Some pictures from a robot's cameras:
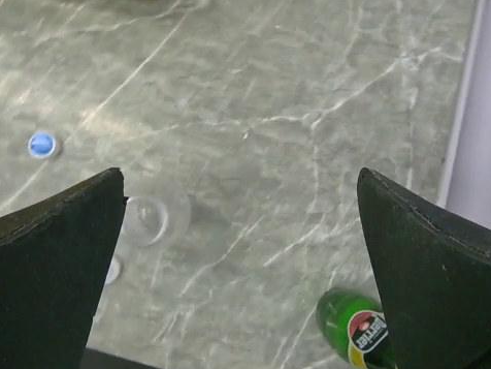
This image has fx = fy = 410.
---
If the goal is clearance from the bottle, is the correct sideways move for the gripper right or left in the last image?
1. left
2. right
1. left
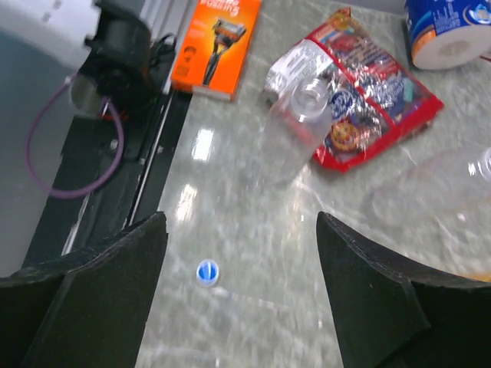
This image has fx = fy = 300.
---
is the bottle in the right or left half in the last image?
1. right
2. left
1. right
